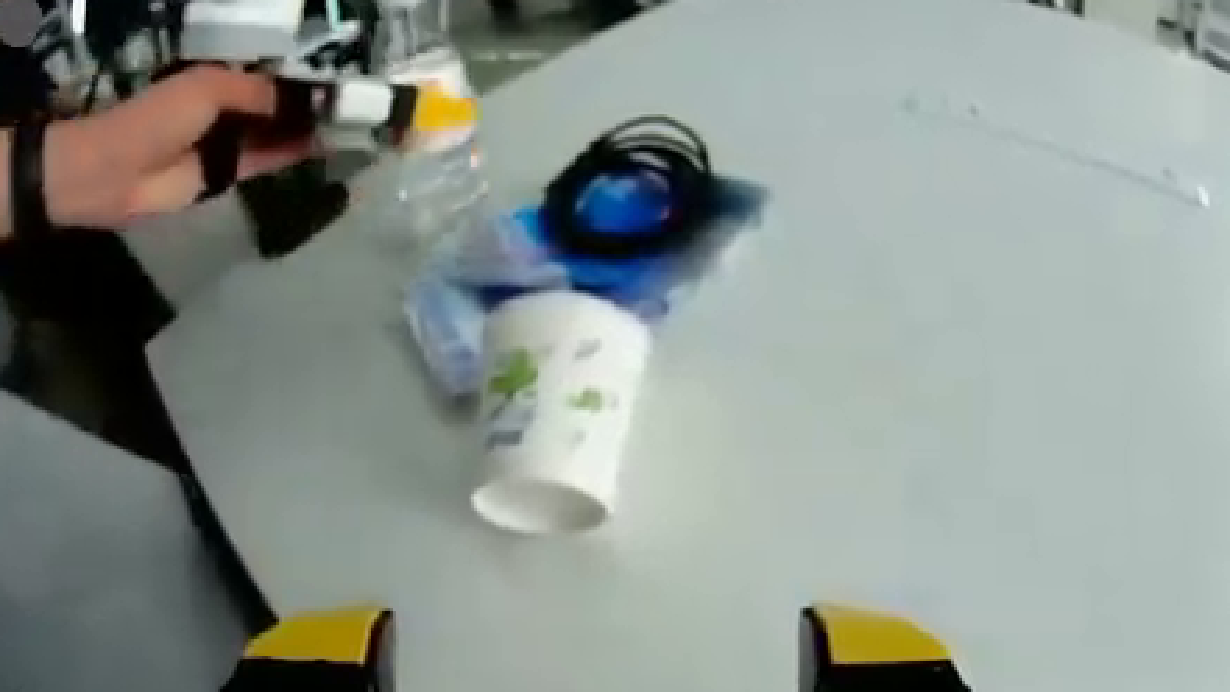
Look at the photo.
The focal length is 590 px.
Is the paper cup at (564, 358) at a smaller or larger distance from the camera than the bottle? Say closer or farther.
closer
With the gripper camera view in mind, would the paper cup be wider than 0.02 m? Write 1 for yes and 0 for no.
1
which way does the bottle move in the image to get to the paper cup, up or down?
down
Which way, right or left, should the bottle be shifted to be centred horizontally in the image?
right
